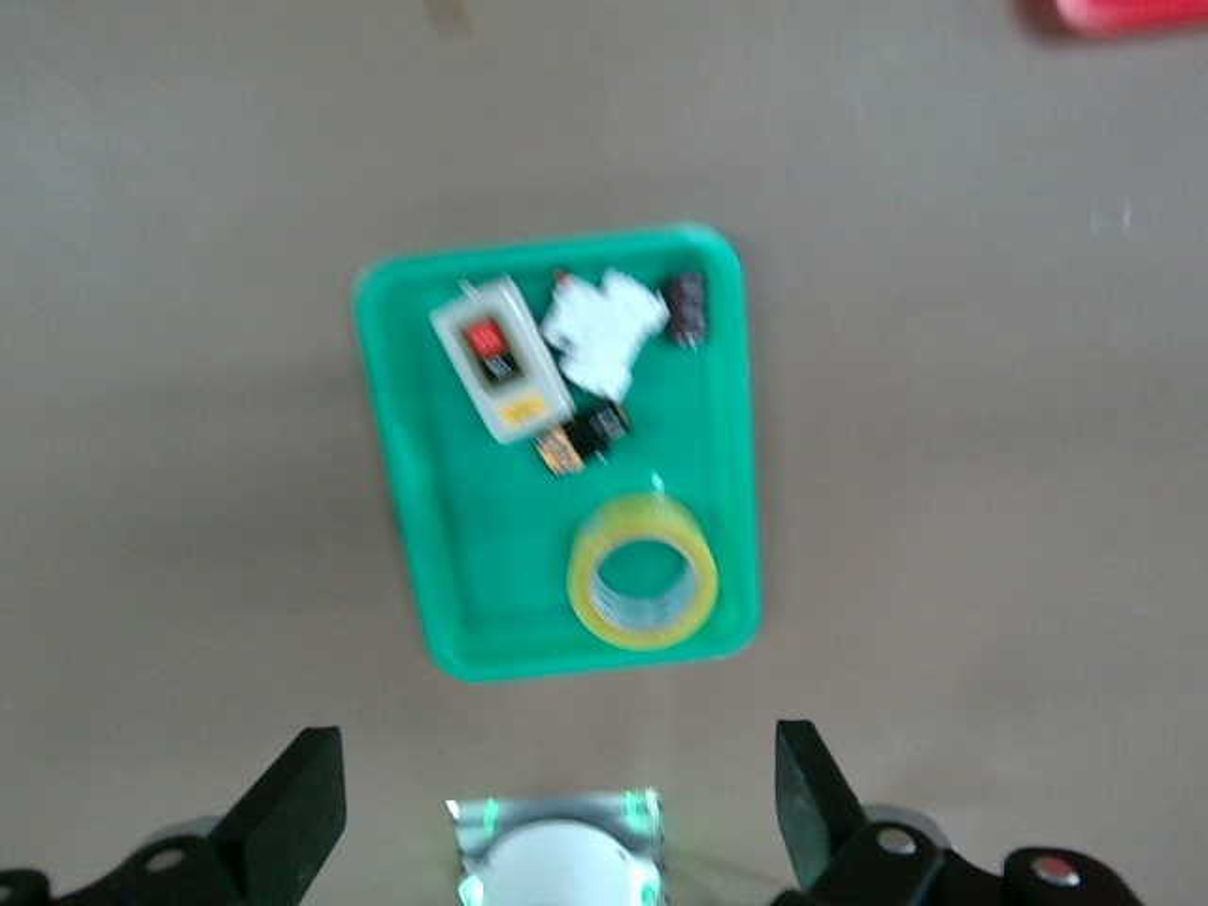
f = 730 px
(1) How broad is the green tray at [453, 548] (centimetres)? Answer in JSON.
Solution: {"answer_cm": 26.7}
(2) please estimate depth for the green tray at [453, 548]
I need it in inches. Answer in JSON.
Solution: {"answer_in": 22.8}
